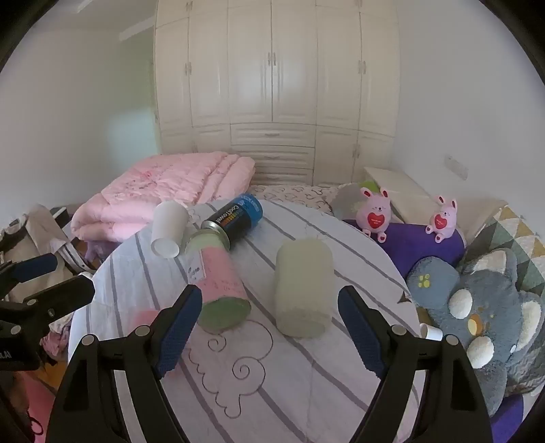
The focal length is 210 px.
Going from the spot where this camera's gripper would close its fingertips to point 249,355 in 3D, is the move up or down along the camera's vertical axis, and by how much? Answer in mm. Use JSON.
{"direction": "down", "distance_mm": 101}

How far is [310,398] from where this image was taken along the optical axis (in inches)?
6.44

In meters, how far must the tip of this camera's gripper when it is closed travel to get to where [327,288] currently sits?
0.114

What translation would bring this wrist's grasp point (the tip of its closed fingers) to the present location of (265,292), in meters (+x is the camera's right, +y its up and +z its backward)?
(-0.006, -0.045, -0.155)

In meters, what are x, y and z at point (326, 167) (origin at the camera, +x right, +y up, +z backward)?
(0.547, 0.632, -1.885)

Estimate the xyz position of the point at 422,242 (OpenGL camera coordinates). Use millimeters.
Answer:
(542, -31, -594)

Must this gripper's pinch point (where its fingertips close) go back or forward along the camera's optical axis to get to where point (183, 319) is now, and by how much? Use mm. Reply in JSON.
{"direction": "back", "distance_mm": 41}

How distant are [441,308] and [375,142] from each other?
1.672 meters

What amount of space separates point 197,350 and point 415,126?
1.881 meters

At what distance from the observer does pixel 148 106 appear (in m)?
2.444

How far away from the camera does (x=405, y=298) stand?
0.260m

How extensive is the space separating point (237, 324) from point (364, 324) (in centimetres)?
19.4

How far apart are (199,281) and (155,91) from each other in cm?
226.6

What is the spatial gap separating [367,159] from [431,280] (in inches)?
61.63

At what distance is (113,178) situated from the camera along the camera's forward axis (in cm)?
223.7

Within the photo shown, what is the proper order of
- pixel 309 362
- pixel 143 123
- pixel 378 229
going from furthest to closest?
1. pixel 143 123
2. pixel 378 229
3. pixel 309 362

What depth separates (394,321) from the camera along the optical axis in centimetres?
22.9

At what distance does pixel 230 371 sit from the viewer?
0.629 ft

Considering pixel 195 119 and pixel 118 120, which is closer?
pixel 195 119

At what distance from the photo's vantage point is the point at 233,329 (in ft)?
0.777

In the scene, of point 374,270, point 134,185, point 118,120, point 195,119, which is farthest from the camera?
point 118,120

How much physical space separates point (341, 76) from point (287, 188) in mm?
1147

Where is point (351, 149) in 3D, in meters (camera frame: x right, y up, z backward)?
(0.766, 0.783, -1.744)

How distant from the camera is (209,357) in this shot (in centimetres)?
20.4

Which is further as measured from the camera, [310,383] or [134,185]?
[134,185]

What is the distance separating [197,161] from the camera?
1.322m

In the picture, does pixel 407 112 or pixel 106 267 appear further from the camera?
pixel 407 112
